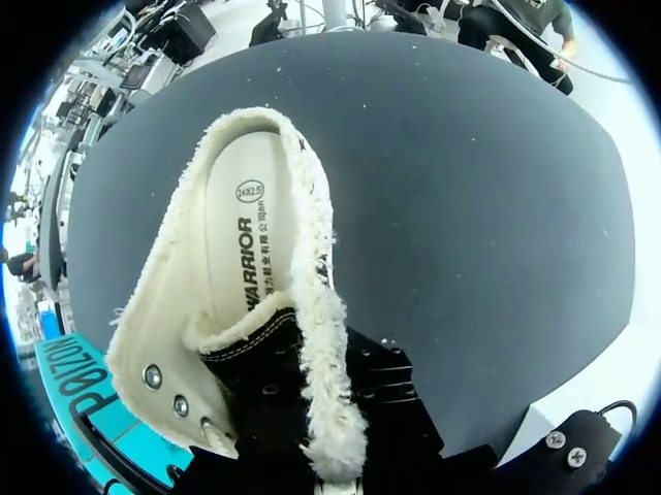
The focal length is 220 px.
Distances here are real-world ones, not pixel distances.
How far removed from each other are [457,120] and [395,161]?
69mm

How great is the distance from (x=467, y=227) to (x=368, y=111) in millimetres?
103

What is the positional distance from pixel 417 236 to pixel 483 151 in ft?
0.30

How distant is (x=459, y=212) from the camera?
0.12 metres

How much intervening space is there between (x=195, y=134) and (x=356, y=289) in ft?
0.58

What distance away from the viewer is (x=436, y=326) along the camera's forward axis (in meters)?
0.12

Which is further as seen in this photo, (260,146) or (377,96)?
(377,96)

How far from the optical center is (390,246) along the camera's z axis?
12.6 centimetres

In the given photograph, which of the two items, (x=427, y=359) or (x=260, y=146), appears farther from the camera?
(x=427, y=359)

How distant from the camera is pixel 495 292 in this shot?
123 millimetres

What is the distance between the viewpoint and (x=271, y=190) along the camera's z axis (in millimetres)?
99

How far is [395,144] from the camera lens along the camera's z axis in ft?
0.41

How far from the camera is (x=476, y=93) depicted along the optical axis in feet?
0.40

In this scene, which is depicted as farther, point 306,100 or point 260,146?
point 306,100

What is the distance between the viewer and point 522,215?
0.12 meters

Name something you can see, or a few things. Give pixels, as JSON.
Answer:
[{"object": "black tongue", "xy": [259, 341]}, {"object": "pale insole", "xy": [232, 259]}]

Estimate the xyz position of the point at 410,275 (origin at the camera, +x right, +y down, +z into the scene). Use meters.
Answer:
(0.044, 0.013, 0.126)

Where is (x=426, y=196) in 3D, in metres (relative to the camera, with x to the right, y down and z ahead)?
(0.056, -0.036, 0.125)
